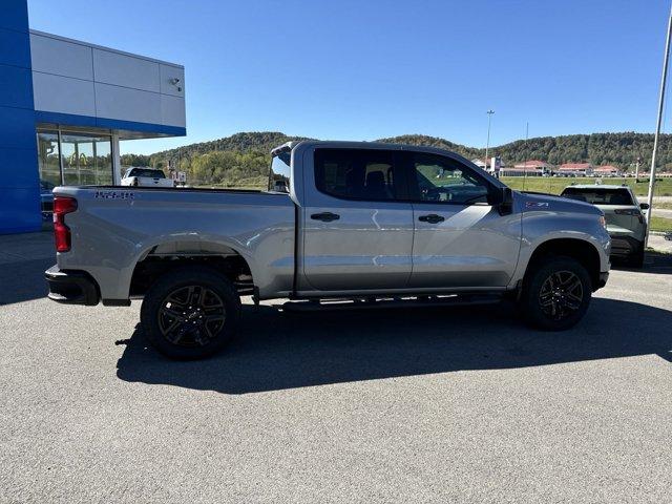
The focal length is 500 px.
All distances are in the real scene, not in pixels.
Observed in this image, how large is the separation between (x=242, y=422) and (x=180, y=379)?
3.21 feet

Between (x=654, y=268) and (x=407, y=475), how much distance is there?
989 centimetres

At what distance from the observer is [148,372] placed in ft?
14.2

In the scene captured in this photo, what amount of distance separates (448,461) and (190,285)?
263 centimetres

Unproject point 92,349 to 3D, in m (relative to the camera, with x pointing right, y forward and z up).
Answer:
(-2.36, 4.88, -0.94)

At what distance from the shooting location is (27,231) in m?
14.4

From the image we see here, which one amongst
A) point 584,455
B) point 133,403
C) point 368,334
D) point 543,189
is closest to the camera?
point 584,455

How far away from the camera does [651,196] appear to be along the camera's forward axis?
12828 millimetres

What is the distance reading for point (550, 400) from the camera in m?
3.84

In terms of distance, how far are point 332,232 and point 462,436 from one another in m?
2.22

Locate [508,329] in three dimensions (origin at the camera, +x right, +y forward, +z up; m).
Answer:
(1.96, 5.71, -0.88)

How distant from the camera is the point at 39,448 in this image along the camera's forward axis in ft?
10.1

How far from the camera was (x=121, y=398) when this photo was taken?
12.5 feet

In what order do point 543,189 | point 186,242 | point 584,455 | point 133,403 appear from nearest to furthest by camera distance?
1. point 584,455
2. point 133,403
3. point 186,242
4. point 543,189

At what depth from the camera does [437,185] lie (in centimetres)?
525

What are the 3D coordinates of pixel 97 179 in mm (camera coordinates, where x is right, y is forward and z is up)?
(-9710, 20422, 2966)

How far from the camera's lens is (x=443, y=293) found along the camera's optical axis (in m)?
5.30

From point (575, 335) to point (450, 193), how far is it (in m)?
2.09

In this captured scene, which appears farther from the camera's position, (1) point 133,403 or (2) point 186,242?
(2) point 186,242

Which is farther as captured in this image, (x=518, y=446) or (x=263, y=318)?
(x=263, y=318)

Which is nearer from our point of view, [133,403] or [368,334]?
[133,403]

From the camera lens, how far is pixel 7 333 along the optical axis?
529cm

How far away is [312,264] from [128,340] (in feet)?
6.79
